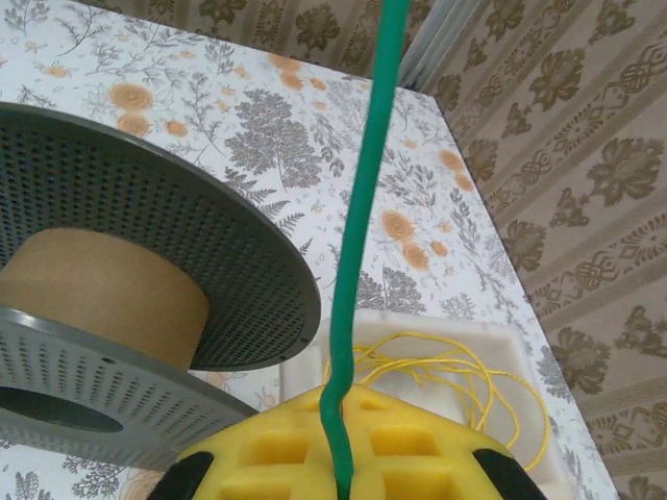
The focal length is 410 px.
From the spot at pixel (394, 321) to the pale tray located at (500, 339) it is 9.5 centimetres.
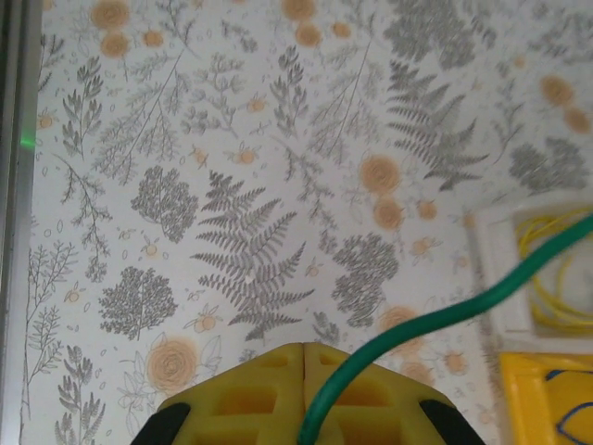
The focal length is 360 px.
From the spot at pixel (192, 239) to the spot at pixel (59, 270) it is 11.3 centimetres.
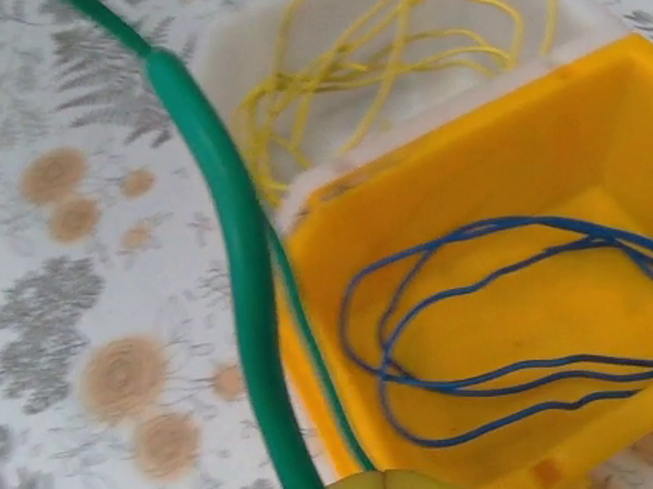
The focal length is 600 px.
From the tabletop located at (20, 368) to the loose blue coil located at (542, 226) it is 25.7 centimetres.
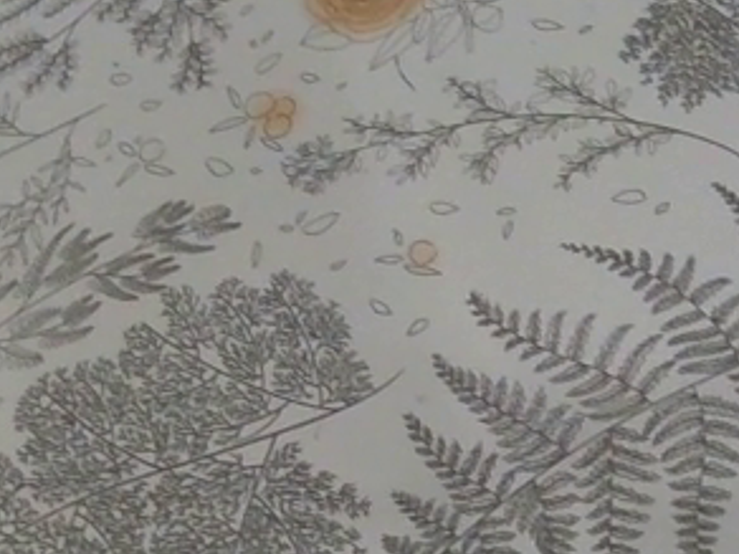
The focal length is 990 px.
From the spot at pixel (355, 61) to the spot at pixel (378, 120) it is 2.1 centimetres.
